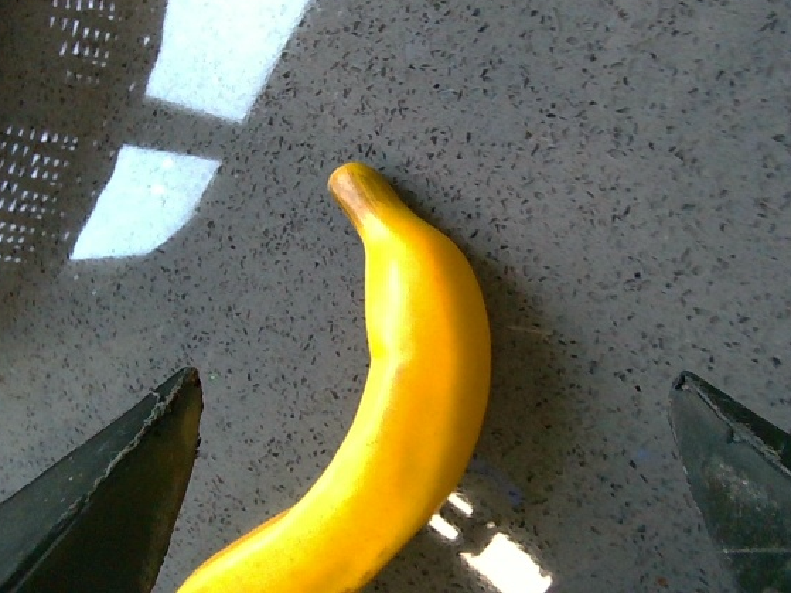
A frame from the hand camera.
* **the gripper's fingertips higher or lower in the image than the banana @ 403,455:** higher
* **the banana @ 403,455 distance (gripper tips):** 7 cm
